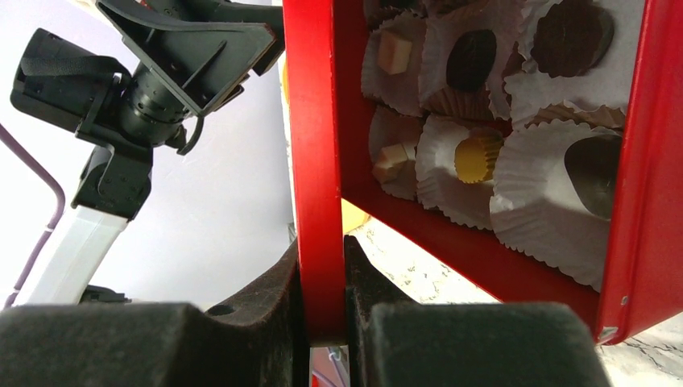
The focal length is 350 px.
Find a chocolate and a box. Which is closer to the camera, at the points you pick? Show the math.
Chocolate: pixel (575, 30), depth ≈ 13.8 cm
Box: pixel (639, 300), depth ≈ 10.5 cm
Depths: 10.5 < 13.8
Closer to the camera: box
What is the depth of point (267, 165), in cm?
81.3
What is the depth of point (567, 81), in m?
0.145
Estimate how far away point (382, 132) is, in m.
0.317
